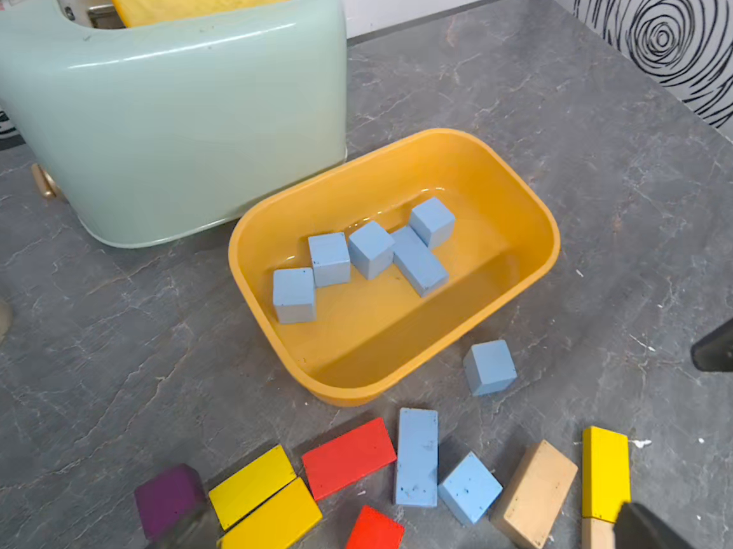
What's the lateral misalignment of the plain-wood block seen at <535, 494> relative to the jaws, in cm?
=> Maybe 8.1 centimeters to the right.
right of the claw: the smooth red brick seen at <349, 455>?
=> no
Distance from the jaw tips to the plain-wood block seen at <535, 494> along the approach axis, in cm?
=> It's 13.0 centimeters.
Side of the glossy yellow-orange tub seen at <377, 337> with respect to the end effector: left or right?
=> The answer is left.
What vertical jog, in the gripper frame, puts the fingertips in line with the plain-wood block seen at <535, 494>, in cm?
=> For the arm to point straight at the plain-wood block seen at <535, 494>, its up/down shift in the gripper's frame is 16.5 centimeters down.
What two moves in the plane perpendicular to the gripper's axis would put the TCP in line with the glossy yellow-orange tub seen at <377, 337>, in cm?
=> Move the gripper 3.1 centimeters to the left and 11.4 centimeters down.
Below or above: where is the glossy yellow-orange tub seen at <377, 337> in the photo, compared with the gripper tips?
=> The glossy yellow-orange tub seen at <377, 337> appears above the gripper tips in the photo.
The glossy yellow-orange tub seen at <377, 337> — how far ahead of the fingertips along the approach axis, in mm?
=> Looks like 227 millimeters.
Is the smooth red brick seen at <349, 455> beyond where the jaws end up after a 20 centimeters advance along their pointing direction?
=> no
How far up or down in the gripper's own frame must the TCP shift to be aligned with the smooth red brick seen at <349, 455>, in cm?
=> The up/down move of the end effector in its own frame that lines it up with the smooth red brick seen at <349, 455> is 14.9 centimeters down.
